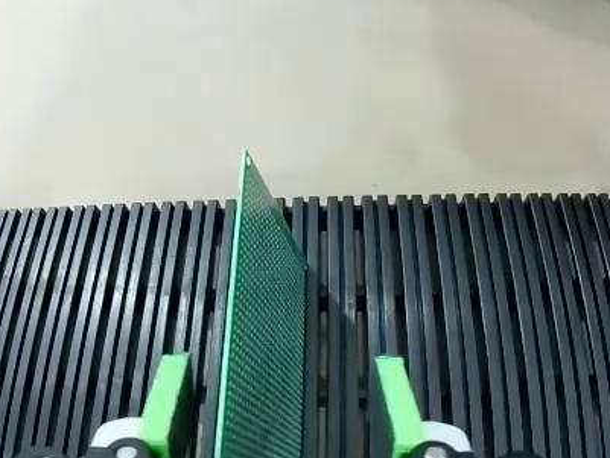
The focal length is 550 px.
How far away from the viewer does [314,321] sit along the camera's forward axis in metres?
0.224

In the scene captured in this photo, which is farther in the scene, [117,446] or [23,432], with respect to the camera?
[23,432]

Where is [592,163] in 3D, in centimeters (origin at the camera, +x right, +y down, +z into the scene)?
(16.2, -3.7, 27.7)

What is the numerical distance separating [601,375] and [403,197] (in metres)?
0.120

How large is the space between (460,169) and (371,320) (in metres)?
0.106

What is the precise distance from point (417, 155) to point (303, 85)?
84mm

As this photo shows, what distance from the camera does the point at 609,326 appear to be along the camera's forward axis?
0.209 m

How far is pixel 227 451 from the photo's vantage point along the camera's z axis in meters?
0.126

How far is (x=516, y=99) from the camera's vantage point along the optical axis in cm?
30.3

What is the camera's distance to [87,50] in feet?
1.185

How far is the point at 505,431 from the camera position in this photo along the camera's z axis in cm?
19.4

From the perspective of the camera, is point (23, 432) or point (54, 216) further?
point (54, 216)

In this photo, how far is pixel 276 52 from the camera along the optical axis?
1.111 feet

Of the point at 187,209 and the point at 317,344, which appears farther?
the point at 187,209

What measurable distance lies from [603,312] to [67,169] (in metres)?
0.295

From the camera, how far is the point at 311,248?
242 mm

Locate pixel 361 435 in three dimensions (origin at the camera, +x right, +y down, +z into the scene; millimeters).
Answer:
(22, 80, 200)

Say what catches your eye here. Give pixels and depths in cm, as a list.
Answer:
- green PCB (260,373): 16.3 cm
- black rack (517,312): 21.8 cm
